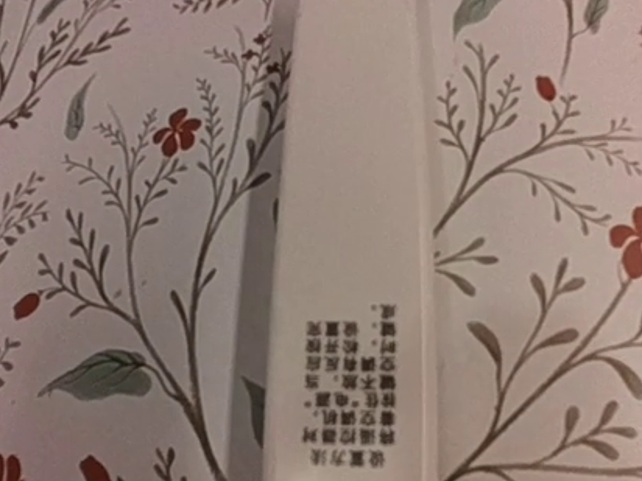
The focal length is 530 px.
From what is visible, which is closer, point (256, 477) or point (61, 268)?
point (256, 477)

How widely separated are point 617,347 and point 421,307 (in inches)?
2.03

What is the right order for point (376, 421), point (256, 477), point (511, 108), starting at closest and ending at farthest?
point (376, 421) < point (256, 477) < point (511, 108)

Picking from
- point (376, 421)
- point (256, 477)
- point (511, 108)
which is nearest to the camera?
point (376, 421)

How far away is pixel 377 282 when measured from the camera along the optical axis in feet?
0.293

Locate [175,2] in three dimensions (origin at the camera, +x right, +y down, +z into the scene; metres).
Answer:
(-0.049, -0.080, 0.162)

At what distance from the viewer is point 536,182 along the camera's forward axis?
0.390ft

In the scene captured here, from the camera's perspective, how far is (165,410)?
0.366ft

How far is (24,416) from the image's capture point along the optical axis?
116 millimetres

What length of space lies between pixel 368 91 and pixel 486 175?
0.122 ft

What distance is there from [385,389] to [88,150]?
0.364ft

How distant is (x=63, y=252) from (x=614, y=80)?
157mm

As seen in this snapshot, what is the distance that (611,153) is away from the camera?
11.9cm

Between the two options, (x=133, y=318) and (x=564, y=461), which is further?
(x=133, y=318)

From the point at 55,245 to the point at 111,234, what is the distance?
0.060 feet

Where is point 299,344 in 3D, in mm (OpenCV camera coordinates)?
(-4, 17, 87)

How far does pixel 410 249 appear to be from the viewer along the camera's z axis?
9.1 cm

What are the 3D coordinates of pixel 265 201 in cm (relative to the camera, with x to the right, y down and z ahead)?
(-1.3, -0.9, 12.7)

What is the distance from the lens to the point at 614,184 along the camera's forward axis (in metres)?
0.116

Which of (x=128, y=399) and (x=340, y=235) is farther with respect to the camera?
(x=128, y=399)

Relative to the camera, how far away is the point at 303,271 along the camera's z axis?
0.092m

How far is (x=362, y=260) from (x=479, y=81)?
0.231 feet

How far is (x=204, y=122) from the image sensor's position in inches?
5.50
